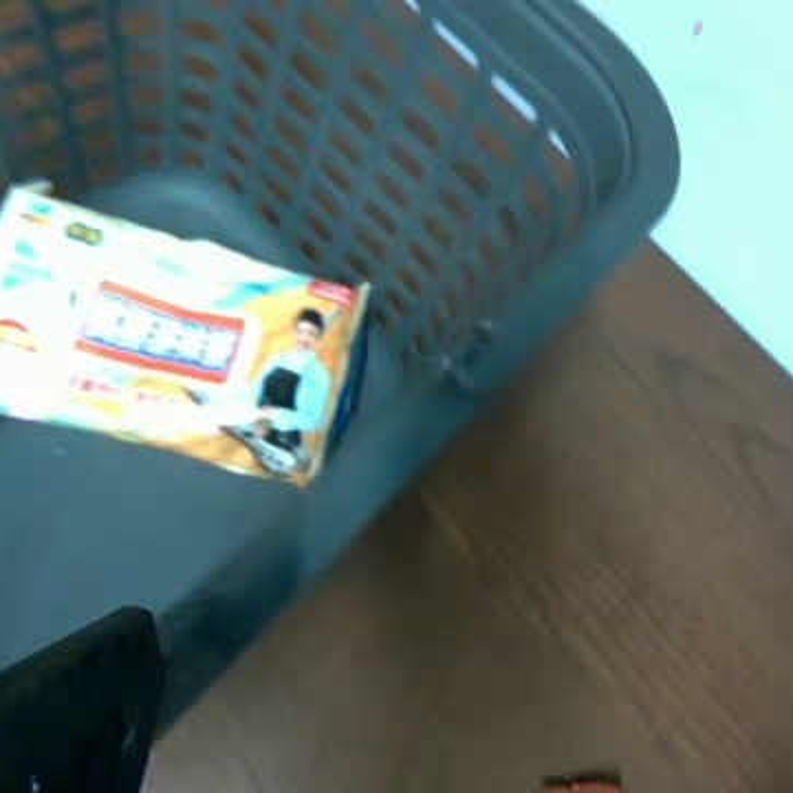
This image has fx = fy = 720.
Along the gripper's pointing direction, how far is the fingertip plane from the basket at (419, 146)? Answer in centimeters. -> 30.5
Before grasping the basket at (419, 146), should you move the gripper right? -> no
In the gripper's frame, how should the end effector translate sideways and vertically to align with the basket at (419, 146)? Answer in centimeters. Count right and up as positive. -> (-3.8, 2.8)
